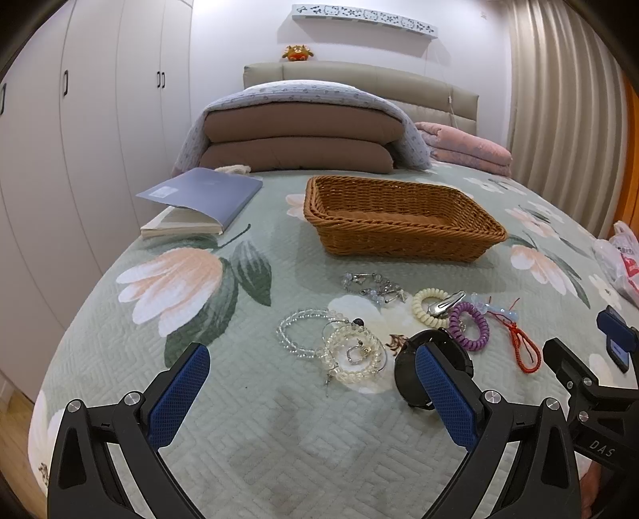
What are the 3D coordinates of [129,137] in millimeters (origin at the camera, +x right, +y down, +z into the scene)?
(-1020, -750, 922)

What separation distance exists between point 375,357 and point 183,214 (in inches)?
15.94

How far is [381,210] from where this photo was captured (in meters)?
0.418

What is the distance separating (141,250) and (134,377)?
258mm

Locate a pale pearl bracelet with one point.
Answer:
[353, 353]

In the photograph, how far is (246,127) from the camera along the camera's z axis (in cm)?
62.0

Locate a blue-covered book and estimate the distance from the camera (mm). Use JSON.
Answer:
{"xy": [199, 199], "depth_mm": 388}

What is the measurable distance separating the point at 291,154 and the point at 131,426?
745mm

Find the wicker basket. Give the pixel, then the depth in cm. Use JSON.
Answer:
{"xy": [403, 235], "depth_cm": 28.1}

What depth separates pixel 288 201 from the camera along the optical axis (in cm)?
48.2

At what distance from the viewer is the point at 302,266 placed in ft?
0.992

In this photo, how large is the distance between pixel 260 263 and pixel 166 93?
1.780m

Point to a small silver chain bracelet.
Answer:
(373, 283)

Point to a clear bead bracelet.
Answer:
(297, 333)

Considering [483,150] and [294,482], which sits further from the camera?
[483,150]

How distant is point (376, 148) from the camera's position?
70.4 centimetres

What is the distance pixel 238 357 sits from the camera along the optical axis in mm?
196

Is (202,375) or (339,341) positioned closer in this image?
(202,375)

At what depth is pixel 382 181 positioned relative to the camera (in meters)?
0.404

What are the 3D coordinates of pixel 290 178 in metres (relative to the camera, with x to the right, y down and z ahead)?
(-0.065, -0.256, 0.630)

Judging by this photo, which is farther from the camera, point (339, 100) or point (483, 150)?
point (483, 150)

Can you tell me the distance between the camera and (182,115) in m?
1.437
